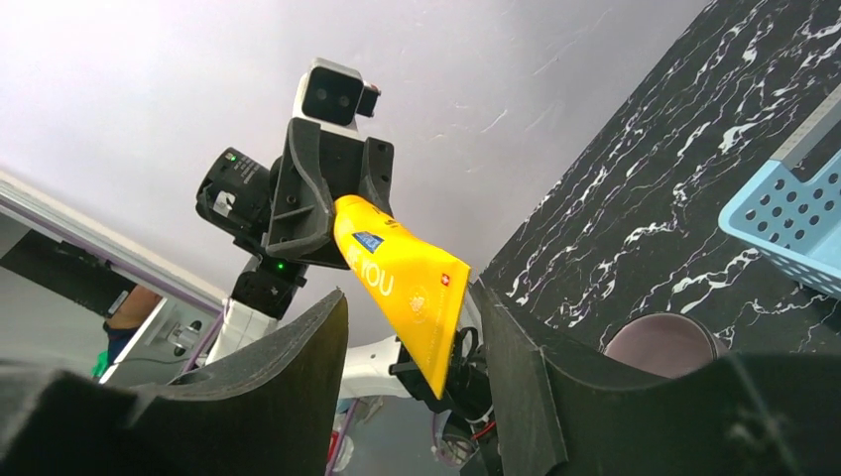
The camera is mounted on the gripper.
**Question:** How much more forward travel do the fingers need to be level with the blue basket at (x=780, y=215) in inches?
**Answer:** about 5.6 inches

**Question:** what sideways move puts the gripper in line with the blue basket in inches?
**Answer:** right: 11.4 inches

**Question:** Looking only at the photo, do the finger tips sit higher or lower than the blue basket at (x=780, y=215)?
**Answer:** lower

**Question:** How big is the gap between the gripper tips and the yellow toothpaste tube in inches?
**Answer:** about 0.3 inches

